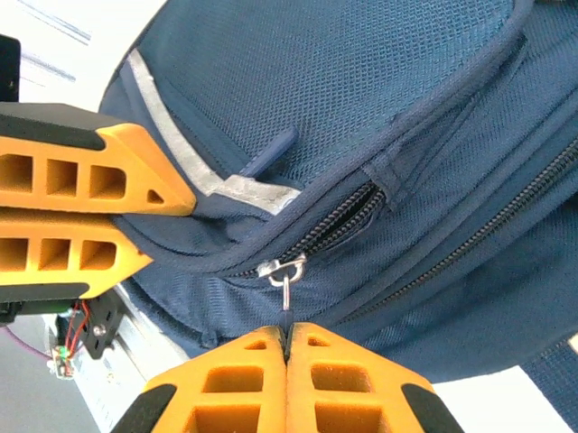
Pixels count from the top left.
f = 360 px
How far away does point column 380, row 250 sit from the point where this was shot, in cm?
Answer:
about 10.6 cm
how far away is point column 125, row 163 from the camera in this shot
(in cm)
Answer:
about 10.7 cm
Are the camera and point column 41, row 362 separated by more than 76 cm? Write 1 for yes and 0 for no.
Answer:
0
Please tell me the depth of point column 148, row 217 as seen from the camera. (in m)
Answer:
about 0.117 m
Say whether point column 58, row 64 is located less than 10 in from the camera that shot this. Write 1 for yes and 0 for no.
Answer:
0
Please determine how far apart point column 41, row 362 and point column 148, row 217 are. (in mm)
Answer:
about 485 mm
